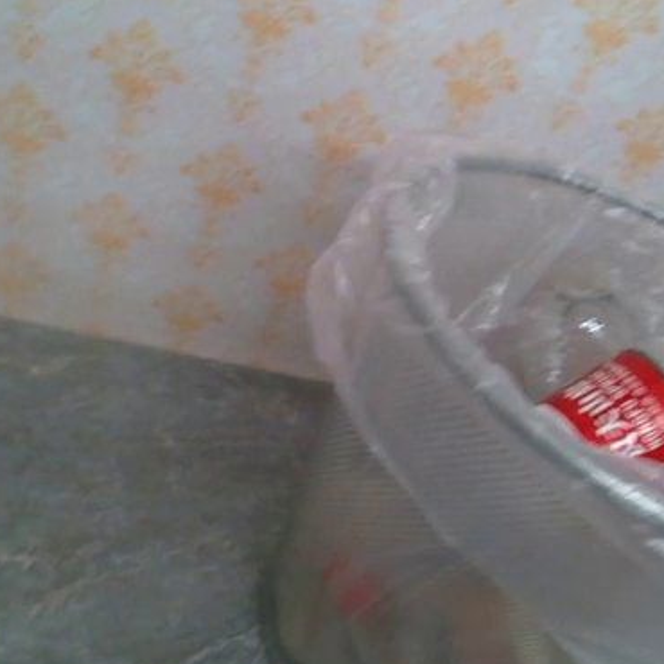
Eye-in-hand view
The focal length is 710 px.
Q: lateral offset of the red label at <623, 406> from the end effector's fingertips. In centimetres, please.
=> right by 13.7 centimetres
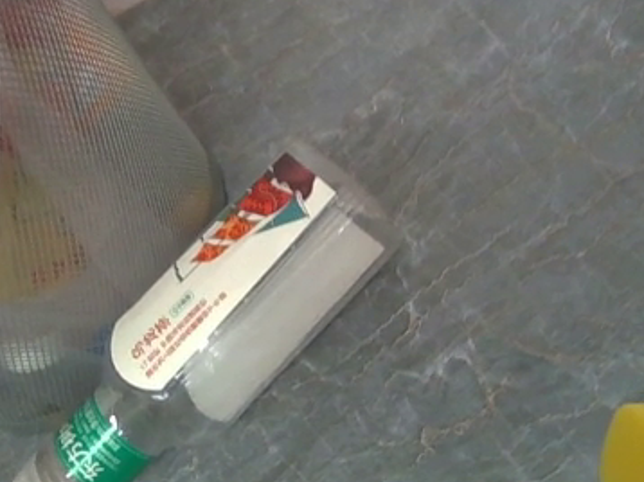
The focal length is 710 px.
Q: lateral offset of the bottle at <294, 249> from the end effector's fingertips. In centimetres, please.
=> right by 1.7 centimetres
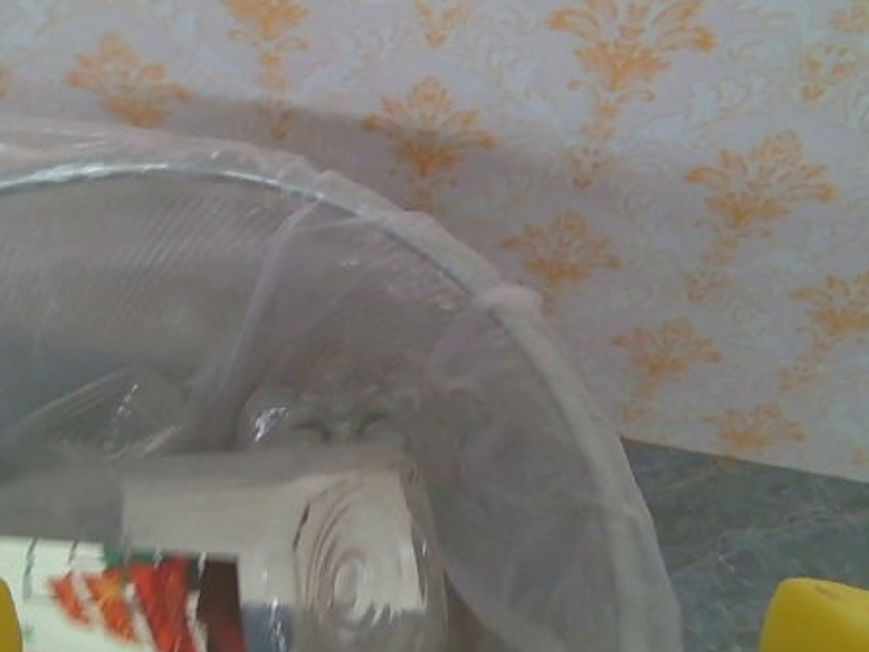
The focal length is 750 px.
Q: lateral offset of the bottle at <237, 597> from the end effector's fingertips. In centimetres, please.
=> left by 3.1 centimetres
